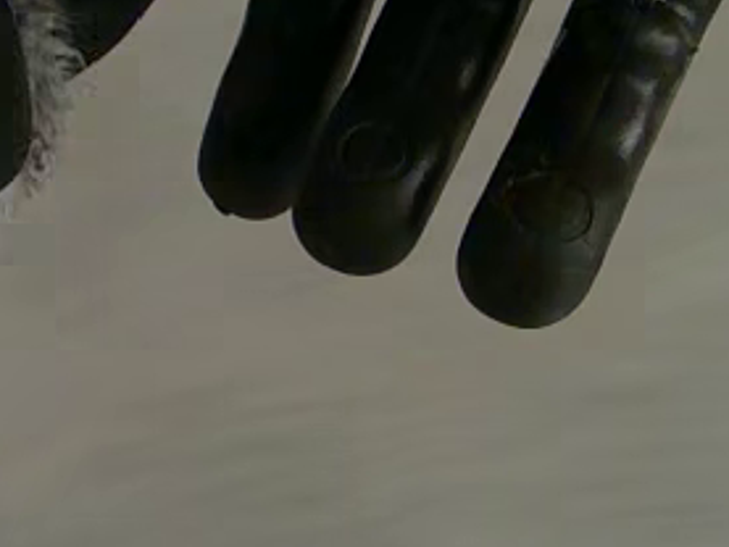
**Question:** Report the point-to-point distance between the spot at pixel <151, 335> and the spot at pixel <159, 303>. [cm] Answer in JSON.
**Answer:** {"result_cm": 2.1}

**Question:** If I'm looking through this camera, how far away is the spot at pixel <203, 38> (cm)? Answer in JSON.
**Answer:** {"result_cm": 56.7}

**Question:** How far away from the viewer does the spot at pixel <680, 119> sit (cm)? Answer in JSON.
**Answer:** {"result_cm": 58.7}

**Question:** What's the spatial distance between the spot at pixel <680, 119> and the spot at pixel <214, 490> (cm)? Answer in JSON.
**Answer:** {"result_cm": 34.6}

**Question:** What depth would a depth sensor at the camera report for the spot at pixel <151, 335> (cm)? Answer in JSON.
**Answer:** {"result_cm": 61.4}

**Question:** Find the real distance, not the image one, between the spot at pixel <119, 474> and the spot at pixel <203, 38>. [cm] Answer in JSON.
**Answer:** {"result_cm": 27.5}

